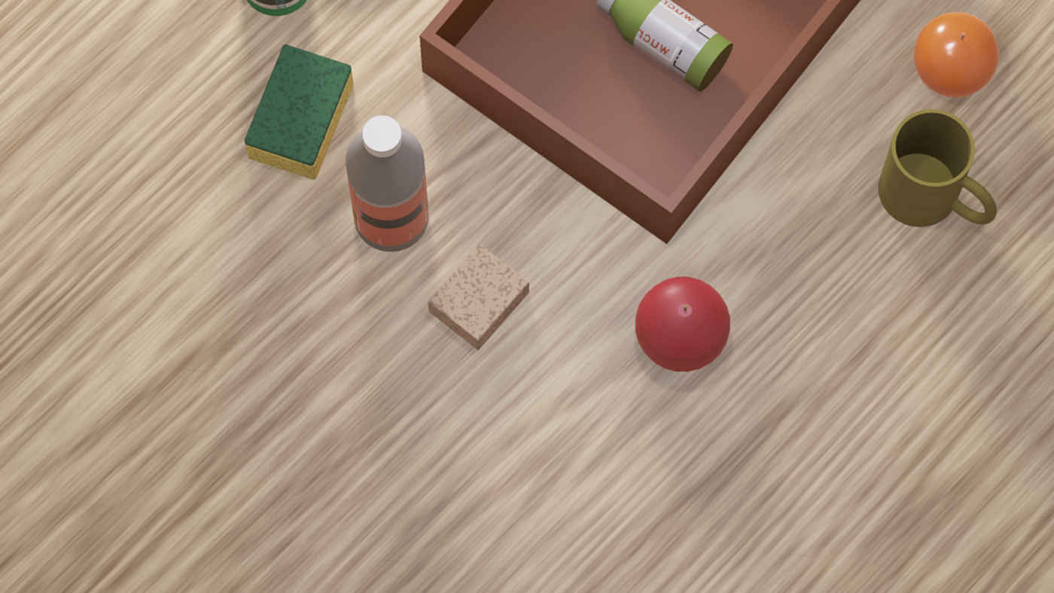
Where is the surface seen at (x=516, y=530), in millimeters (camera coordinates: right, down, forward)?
(-9, 190, 2376)

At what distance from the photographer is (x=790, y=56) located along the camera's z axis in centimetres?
243.2

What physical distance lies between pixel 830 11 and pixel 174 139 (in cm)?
56.4

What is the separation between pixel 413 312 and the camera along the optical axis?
7.995 feet

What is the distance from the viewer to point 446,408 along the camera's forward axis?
2.41 m

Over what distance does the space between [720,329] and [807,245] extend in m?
0.14

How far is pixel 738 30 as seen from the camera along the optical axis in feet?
8.26

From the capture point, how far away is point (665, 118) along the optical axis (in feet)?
8.17

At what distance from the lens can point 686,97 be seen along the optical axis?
2.50 meters

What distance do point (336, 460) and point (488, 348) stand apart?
157 millimetres

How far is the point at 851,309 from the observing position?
2439 millimetres

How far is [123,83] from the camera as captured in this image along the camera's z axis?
250.3cm

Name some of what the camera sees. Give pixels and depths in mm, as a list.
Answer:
- box (478, 296): 2412 mm
- sponge (299, 111): 2454 mm

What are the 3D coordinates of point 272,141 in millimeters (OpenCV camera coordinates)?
(-212, -129, 2445)

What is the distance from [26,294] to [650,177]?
1.744ft
